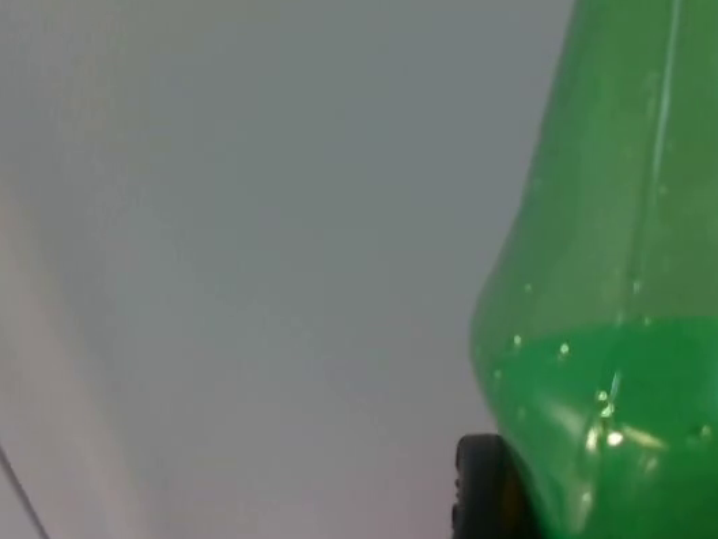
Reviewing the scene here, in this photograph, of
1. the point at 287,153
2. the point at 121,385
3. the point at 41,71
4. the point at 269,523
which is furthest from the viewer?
the point at 269,523

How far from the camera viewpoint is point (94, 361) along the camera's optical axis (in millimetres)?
372

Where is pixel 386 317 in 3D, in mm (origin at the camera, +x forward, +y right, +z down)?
(395, 13, 23)

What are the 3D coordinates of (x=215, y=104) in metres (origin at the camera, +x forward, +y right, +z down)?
(0.329, -0.057, -0.065)

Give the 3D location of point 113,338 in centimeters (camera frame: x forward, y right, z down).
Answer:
(36.8, -10.8, 3.0)

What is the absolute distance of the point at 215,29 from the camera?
12.40 inches

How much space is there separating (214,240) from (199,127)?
0.051 metres

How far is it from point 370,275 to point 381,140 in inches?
2.56

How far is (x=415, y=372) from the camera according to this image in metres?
0.415

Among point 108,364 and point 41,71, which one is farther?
point 108,364

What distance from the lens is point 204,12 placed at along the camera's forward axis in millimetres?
311

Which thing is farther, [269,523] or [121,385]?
[269,523]

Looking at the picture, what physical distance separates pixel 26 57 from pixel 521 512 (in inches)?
10.76

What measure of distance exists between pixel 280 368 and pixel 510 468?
29.8cm

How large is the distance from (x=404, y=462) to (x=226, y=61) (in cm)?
23.1

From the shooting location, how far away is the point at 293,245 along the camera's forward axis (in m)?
0.366

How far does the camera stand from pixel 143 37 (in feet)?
1.019

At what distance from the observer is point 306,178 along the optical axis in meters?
0.353

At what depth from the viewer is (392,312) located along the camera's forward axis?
0.394 meters

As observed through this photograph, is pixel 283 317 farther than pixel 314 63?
Yes

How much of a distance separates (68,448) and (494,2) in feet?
0.897

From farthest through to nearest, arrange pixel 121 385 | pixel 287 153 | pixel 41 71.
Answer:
pixel 121 385, pixel 287 153, pixel 41 71

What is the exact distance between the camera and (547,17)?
1.109ft
